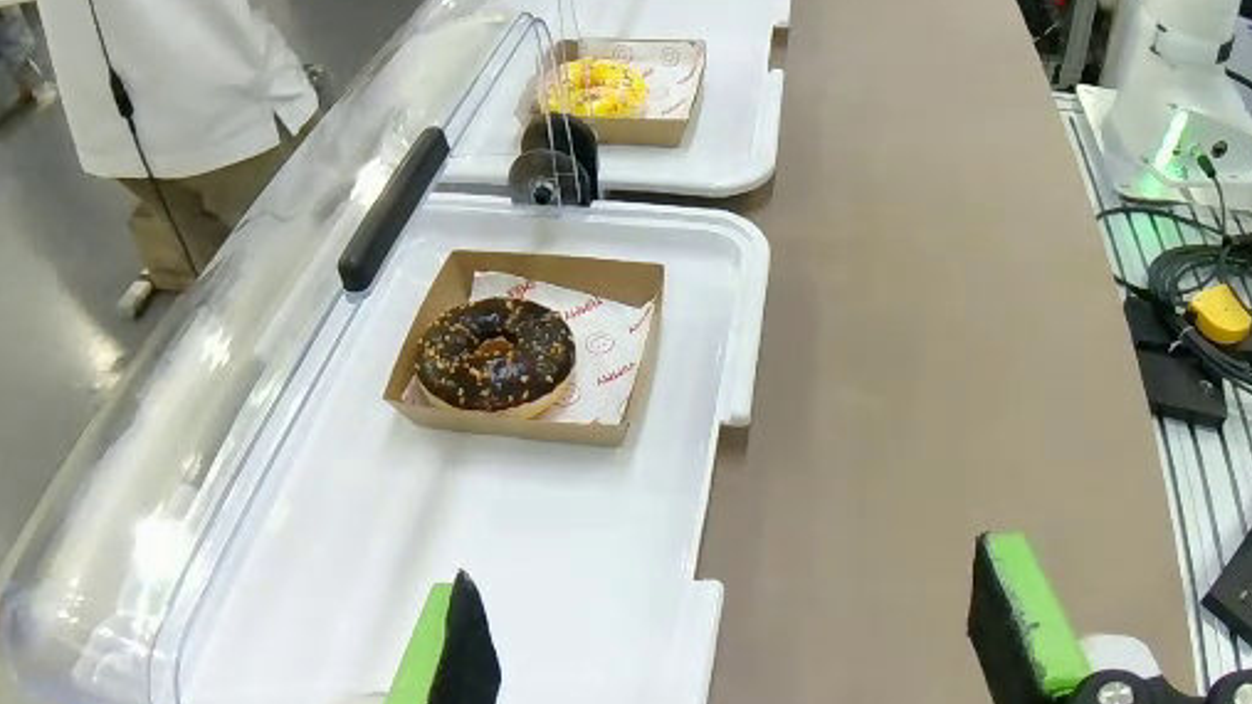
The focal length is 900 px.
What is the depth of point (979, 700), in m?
0.378
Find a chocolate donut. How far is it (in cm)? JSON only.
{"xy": [492, 356], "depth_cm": 51.1}
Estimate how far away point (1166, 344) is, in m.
0.705
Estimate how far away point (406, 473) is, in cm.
48.2
